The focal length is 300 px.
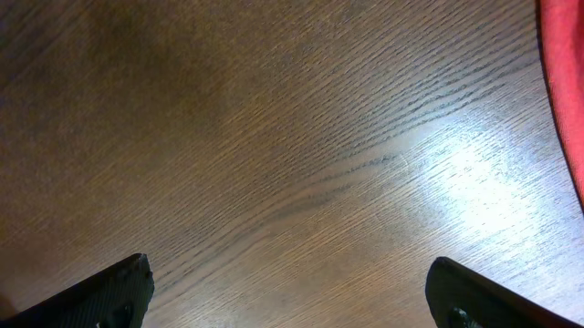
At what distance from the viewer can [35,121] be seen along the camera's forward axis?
178mm

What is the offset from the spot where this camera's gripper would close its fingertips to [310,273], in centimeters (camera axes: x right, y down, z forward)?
(1.6, 4.9, 12.9)

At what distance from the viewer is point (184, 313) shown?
0.771ft

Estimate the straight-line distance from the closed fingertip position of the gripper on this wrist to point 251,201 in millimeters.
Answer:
109

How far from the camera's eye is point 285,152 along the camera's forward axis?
18.9 cm

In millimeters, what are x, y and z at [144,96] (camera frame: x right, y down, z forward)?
(-85, -39, 174)

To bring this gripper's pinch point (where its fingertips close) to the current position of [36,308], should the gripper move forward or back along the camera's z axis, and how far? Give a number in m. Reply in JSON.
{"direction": "back", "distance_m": 0.035}

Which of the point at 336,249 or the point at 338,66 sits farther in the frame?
the point at 336,249

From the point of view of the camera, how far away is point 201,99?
0.577 feet

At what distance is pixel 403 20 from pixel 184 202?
0.17 metres

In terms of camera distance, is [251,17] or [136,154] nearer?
[251,17]

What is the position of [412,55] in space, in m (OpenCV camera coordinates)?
(0.071, -0.062, 0.170)

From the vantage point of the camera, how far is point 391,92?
0.582ft

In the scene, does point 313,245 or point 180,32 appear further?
point 313,245

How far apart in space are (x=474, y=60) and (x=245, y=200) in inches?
6.50

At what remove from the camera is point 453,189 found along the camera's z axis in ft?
0.66

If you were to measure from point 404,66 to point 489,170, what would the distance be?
9.5 centimetres

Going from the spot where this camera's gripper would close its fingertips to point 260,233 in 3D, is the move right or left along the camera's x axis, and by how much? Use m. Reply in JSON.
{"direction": "left", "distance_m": 0.020}

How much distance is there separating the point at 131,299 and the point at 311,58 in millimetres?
143

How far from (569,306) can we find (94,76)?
0.39 metres

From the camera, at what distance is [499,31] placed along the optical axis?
167mm

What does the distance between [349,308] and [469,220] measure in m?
0.12

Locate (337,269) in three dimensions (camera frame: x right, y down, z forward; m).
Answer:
(0.036, 0.080, 0.223)

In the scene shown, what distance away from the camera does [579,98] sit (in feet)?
0.59

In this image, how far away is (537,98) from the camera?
0.594 ft
